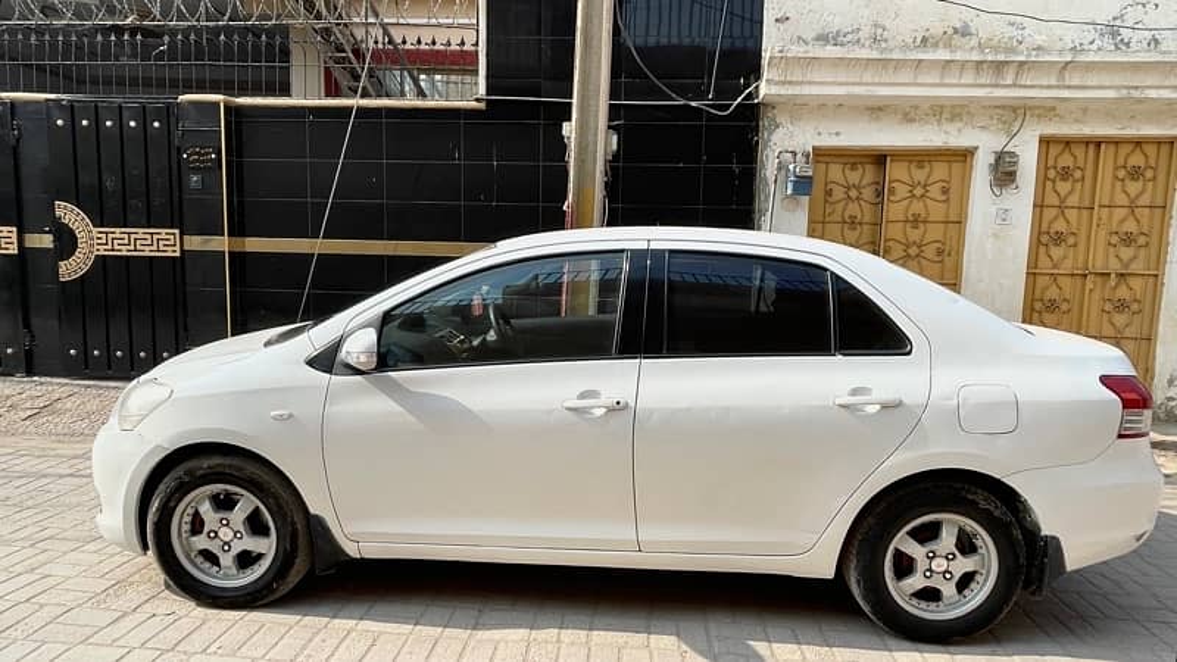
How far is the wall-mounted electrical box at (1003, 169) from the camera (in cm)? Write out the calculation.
Edge pixels: (1005, 150), (1005, 187)
Real size ≈ 33.3 cm
Size in pixels = 187 - 150 = 37 px
Focal length ≈ 770 px
Depth = focal length × real size / size in pixels = 770 × 33.3 / 37 = 693.0 cm
